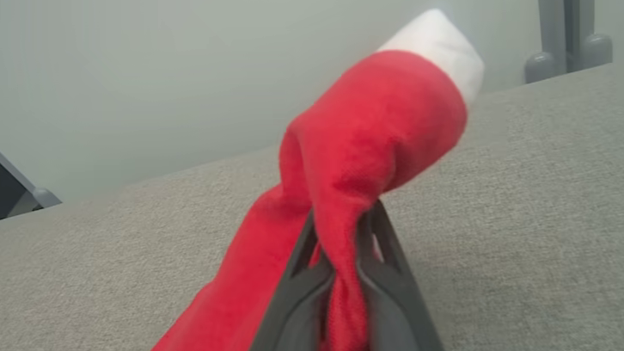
Identify the one closer to the camera: the spot at pixel <45, 155> or the spot at pixel <111, 31>.
[A] the spot at pixel <111, 31> [B] the spot at pixel <45, 155>
-> A
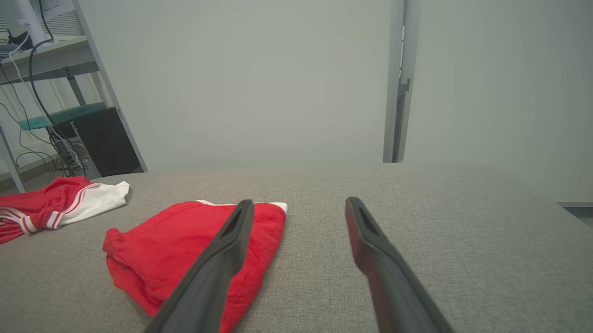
Identify the one closer to the camera: the spot at pixel <246, 85> or the folded garment at <185, 249>.
[A] the spot at pixel <246, 85> [B] the folded garment at <185, 249>
-> B
